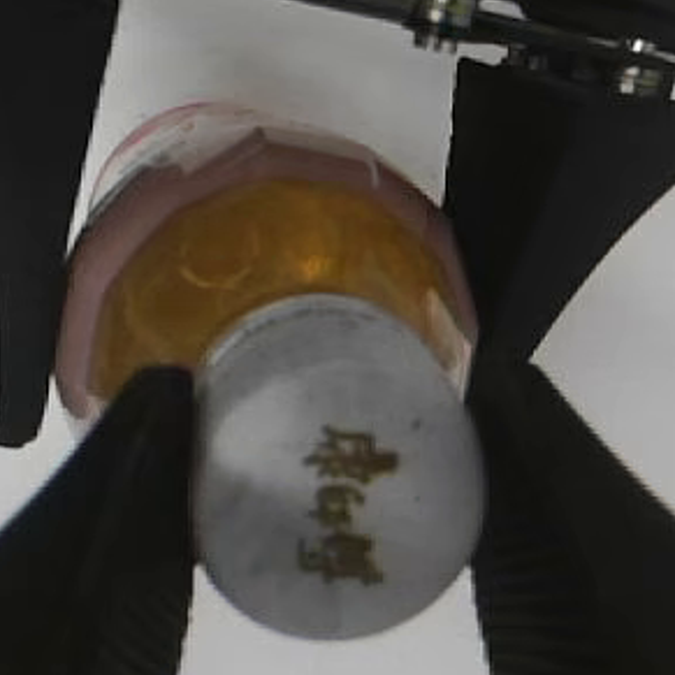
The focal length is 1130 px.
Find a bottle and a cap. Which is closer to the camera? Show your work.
Bottle: at (256, 253), depth ≈ 14.9 cm
Cap: at (337, 492), depth ≈ 10.7 cm
Depths: 10.7 < 14.9
Closer to the camera: cap
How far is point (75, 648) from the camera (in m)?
0.071
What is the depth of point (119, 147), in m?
0.315
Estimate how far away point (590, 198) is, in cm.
17.3
